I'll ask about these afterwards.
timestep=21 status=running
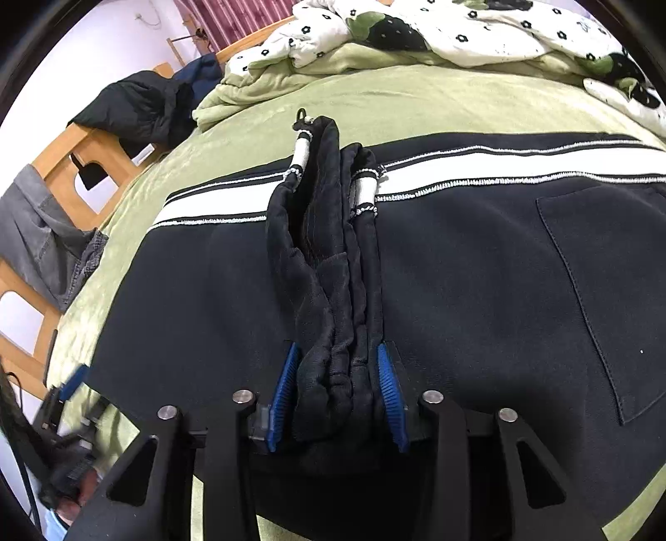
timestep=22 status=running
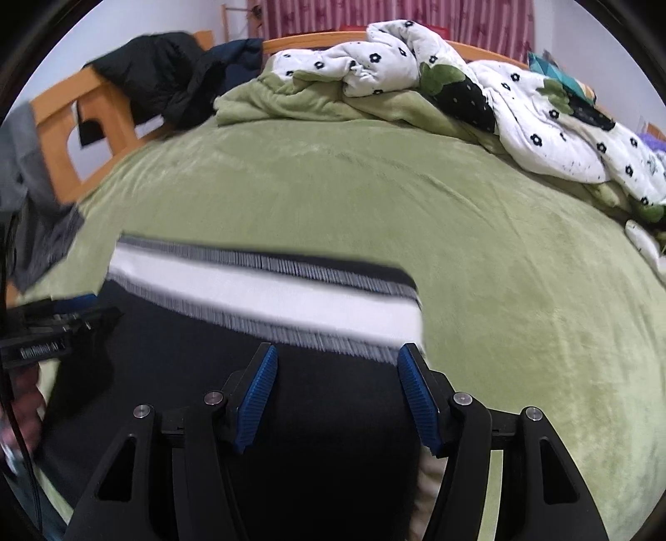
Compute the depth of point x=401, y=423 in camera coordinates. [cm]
9 cm.
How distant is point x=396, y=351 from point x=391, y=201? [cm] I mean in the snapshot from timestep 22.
22 cm.
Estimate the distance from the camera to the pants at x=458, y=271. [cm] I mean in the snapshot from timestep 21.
12 cm.
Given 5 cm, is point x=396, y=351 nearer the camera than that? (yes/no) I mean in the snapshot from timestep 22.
No.
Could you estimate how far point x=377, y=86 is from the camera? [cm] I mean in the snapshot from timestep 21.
35 cm.
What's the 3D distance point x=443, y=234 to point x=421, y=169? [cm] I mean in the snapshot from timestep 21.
7 cm.
